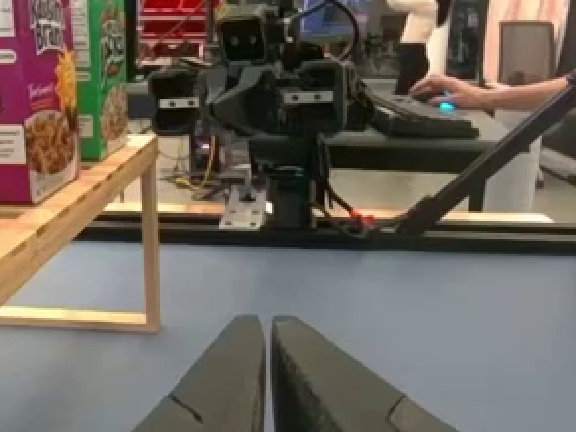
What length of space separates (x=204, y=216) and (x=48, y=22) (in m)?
0.533

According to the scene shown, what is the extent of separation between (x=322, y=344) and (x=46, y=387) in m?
0.416

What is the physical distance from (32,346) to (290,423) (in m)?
0.477

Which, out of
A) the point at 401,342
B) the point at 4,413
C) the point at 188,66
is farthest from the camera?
the point at 188,66

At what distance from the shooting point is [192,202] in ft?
2.896

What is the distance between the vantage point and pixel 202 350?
0.518 meters

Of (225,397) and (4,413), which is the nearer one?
(225,397)

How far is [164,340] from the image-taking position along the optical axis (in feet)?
1.740

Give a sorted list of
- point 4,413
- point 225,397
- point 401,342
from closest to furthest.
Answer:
1. point 225,397
2. point 4,413
3. point 401,342

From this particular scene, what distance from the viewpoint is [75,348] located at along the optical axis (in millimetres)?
511

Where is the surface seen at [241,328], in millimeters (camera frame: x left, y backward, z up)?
(7, -99, -17)

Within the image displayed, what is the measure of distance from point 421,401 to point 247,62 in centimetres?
33.0

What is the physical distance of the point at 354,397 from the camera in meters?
0.075

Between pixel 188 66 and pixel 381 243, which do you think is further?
pixel 381 243

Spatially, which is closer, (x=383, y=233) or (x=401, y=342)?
(x=401, y=342)

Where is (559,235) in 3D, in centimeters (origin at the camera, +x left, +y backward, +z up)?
(-31.9, -80.3, -2.4)

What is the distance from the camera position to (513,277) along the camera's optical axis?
27.83 inches

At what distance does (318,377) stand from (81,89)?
34.8 cm

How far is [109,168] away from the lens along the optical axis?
385 millimetres

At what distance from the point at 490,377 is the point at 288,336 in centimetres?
44.3

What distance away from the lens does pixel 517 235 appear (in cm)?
79.3

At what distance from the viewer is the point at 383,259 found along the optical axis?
73.8 cm

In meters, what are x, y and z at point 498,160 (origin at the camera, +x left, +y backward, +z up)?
(-0.233, -0.755, 0.062)
